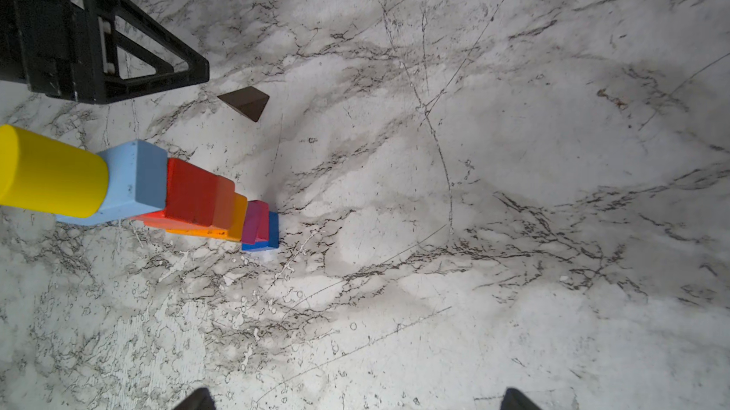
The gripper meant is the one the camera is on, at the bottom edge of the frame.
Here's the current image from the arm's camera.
The dark brown block located at (249, 100) on the left side of the tool? Return JSON. -> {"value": true}
fingertips to the light blue block located at (135, 160) under 80 millimeters? Return JSON. -> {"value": false}
To have my jaws aim straight at the multicoloured block tower located at (38, 173), which way in my camera view: up or down? Return JSON. -> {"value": "up"}
Which way is the multicoloured block tower located at (38, 173), left or right of the gripper jaws? Return JSON. -> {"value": "left"}
